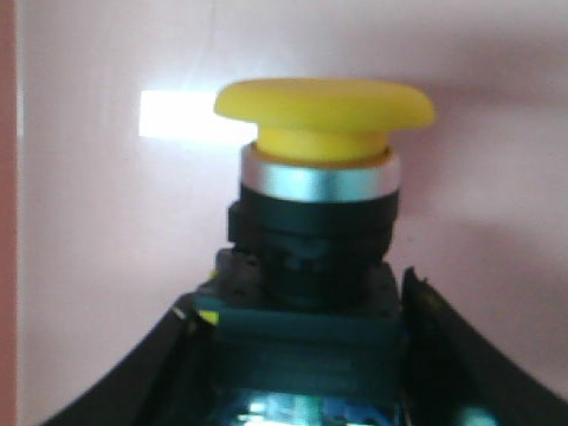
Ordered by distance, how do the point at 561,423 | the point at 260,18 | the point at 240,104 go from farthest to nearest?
the point at 260,18, the point at 240,104, the point at 561,423

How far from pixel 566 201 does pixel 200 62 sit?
111 millimetres

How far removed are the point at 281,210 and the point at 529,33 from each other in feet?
0.345

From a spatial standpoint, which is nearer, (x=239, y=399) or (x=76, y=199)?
(x=239, y=399)

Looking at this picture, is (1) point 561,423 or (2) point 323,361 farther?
(2) point 323,361

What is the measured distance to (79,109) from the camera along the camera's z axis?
169 millimetres

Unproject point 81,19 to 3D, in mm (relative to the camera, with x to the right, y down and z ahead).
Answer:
(-57, -55, 164)

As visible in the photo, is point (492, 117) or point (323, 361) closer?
point (323, 361)

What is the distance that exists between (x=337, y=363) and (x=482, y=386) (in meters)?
0.023

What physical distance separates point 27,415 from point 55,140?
0.293 feet

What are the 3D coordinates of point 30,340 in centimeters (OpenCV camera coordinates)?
(-7.9, 3.9, 18.7)

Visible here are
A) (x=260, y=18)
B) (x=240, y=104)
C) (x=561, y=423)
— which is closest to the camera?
(x=561, y=423)

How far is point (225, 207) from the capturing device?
173 millimetres

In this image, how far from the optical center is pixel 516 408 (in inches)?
2.89

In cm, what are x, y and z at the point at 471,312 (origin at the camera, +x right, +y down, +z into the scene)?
(5.5, 2.9, 17.4)

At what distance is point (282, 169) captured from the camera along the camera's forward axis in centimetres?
9.2

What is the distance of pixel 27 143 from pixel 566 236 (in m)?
0.158

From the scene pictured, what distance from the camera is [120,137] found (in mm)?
170

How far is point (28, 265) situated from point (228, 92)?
115 millimetres

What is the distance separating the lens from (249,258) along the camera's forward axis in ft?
0.347

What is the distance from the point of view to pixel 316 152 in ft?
0.303

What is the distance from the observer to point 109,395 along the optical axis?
80mm

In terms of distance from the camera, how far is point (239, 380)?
0.312 ft
